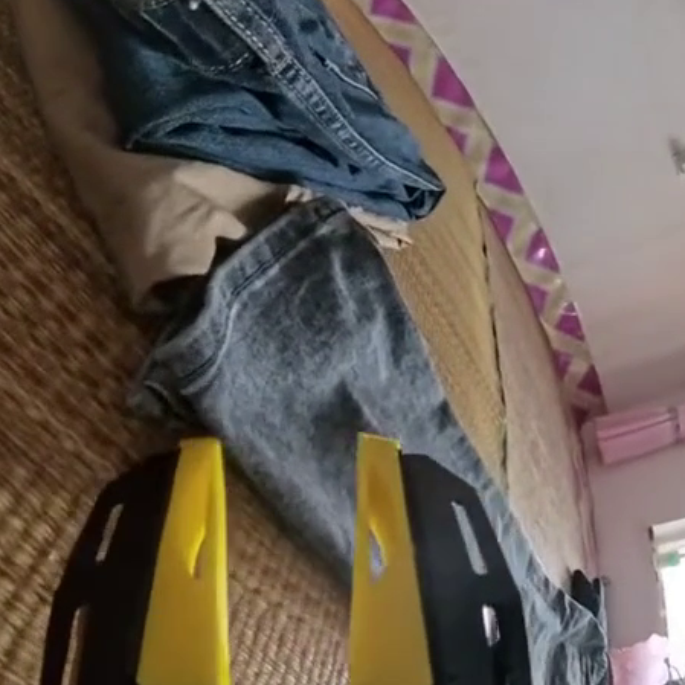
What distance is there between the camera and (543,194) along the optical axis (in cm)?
284.6

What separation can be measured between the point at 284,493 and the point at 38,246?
275mm

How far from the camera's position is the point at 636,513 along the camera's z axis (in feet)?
9.313

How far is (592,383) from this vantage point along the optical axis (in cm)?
351.8

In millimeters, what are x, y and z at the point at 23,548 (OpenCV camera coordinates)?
(-179, 108, 180)

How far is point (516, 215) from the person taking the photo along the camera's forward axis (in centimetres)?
297.2

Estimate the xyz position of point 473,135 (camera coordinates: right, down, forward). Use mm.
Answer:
(887, -1409, 2732)

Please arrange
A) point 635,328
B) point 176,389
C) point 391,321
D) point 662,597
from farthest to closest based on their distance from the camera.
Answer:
point 635,328 > point 662,597 > point 391,321 > point 176,389

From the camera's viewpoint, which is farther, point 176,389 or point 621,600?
point 621,600

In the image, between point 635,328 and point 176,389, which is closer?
point 176,389

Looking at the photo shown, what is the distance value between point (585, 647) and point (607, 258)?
269.3cm

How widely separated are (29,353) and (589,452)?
4141 millimetres

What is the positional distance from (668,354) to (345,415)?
3.860 meters

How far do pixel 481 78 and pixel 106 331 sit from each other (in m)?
3.029

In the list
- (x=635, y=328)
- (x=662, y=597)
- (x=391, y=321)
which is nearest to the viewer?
(x=391, y=321)

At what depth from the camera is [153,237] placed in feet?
0.907

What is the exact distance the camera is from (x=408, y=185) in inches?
27.48

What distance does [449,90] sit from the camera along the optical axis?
2602 millimetres

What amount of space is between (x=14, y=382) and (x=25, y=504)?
7.6cm

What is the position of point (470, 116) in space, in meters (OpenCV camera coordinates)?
(0.859, -1.514, 2.668)

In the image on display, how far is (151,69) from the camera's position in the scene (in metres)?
0.271

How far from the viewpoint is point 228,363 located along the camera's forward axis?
322 mm

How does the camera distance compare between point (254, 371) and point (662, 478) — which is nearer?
point (254, 371)
